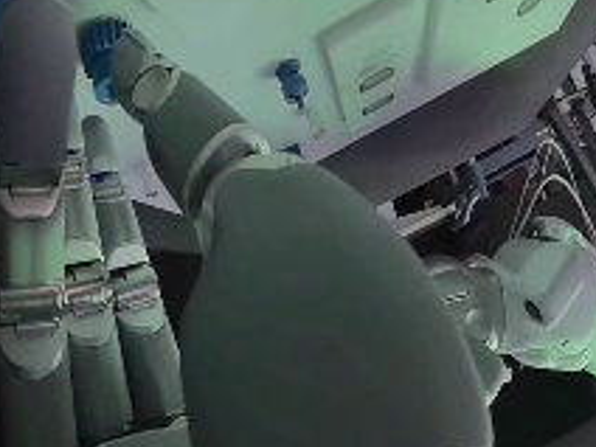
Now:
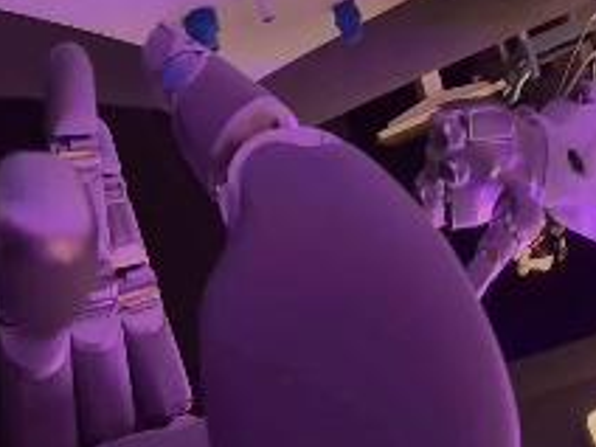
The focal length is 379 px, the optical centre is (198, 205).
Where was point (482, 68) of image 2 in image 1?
[433, 194]
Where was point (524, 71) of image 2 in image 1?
[474, 193]
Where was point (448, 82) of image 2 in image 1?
[401, 210]
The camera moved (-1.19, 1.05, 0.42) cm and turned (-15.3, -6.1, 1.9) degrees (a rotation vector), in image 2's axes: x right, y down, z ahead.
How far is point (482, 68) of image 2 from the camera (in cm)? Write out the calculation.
In image 1: (433, 194)
Lens distortion: too large to triangulate
Estimated depth ~ 132.5 cm
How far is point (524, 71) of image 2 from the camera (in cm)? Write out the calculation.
In image 1: (474, 193)
Lens distortion: too large to triangulate
Estimated depth ~ 100.0 cm
